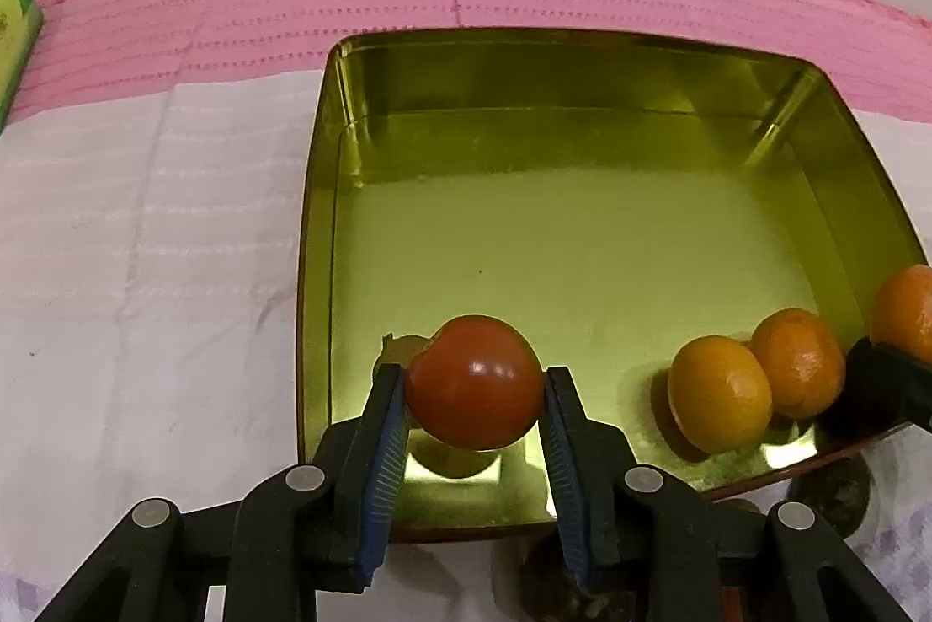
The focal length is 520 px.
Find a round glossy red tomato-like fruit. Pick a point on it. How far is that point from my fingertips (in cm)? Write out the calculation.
Where the fingertips would meet: pixel (470, 379), depth ≈ 13.1 cm
Round glossy red tomato-like fruit: pixel (476, 383), depth ≈ 10.5 cm
Forward = object depth − fingertip depth = 10.5 − 13.1 = -2.6 cm
Right of the fingertips ≈ 0.1 cm
Down from the fingertips ≈ -0.6 cm
Distance = √(forward² + right² + down²) = √((-2.6)² + 0.1² + (-0.6)²) = 2.7 cm
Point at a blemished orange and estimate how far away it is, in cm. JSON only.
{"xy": [794, 345], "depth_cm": 15.3}
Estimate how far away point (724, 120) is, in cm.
24.7
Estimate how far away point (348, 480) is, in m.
0.078
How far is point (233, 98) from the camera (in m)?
0.237
